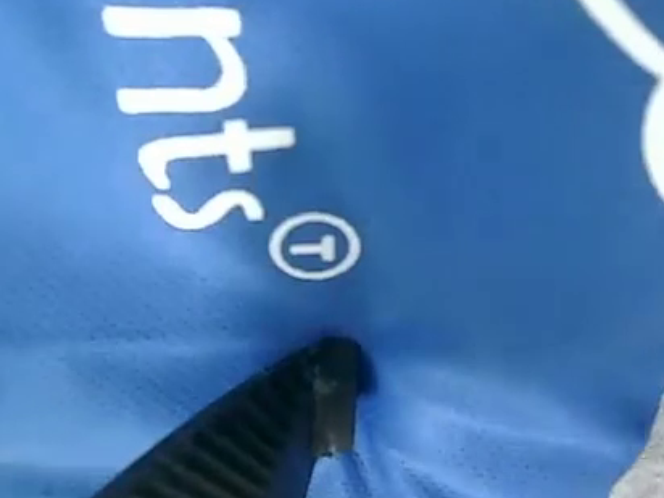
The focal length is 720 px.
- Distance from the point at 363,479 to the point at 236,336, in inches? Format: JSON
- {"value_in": 1.4}
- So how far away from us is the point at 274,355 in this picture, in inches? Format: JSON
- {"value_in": 4.8}
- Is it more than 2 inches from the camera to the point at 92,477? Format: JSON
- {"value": true}
